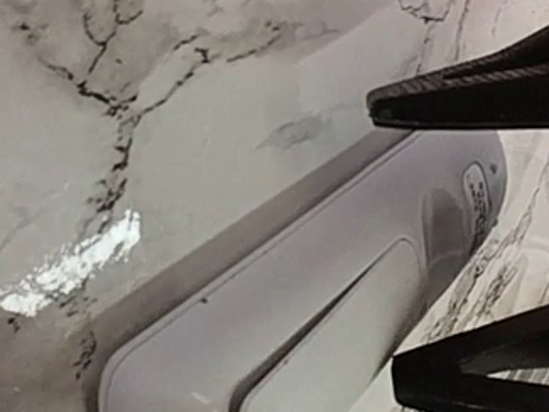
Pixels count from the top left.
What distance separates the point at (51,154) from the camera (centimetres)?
~8.3 cm
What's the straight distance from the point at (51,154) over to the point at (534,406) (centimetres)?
~10.6 cm
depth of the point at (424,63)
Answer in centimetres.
~16.0 cm
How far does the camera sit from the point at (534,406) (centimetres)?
~10.8 cm
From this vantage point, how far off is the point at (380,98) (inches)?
~3.9 in
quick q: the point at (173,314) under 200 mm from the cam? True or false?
True
